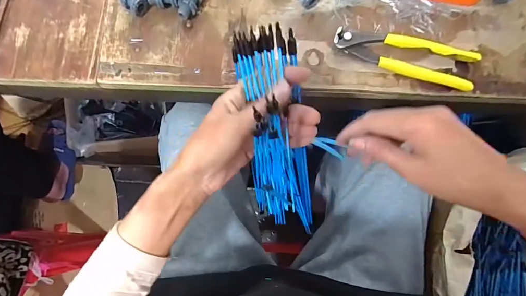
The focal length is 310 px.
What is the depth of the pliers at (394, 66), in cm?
36.9
